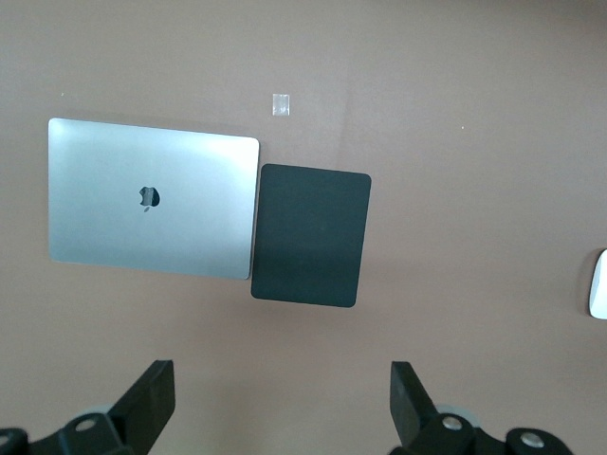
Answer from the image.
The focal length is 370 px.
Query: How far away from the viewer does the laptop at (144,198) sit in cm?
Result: About 53.4 centimetres.
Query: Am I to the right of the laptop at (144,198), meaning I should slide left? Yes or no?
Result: Yes.
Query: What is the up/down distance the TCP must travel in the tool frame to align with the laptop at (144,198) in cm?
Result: Up 7.8 centimetres.
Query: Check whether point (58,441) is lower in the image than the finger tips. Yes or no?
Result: Yes.
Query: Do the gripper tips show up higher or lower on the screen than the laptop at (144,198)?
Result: Lower.
